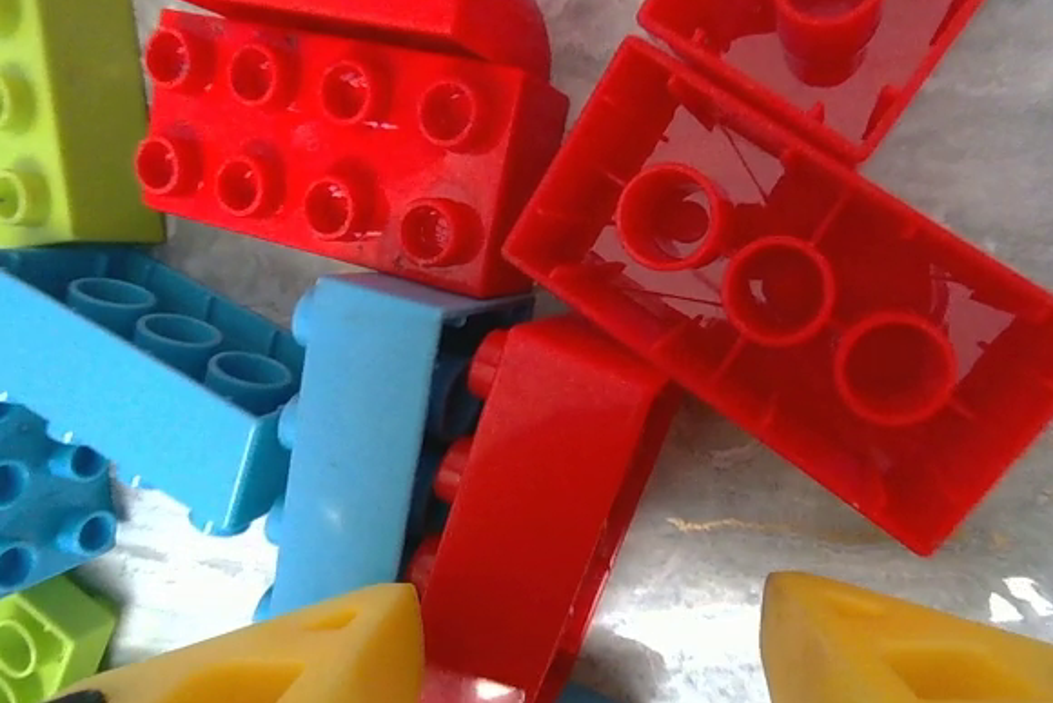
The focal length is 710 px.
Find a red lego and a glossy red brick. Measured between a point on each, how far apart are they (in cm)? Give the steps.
Red lego: at (861, 338), depth ≈ 8.2 cm
Glossy red brick: at (848, 53), depth ≈ 8.5 cm
Gap across the image ≈ 3.5 cm
Depth gap = 8.5 − 8.2 = 0.3 cm
Distance = √(gap across the image² + depth gap²) = √(3.5² + 0.3²) = 3.5 cm
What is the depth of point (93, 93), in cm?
12.6
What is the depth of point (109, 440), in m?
0.108
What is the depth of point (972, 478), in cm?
8.0
